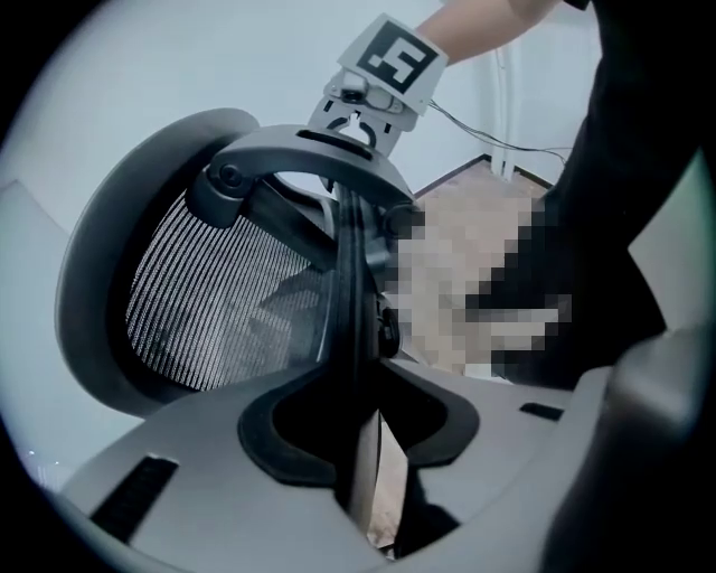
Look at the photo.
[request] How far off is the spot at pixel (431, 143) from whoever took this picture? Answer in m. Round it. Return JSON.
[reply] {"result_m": 1.2}
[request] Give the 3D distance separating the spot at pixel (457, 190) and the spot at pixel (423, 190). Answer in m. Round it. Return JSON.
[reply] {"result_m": 0.3}
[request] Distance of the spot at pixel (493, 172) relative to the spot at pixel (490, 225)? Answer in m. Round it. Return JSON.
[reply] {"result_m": 0.9}
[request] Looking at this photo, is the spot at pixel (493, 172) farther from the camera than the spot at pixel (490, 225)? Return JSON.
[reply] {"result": true}
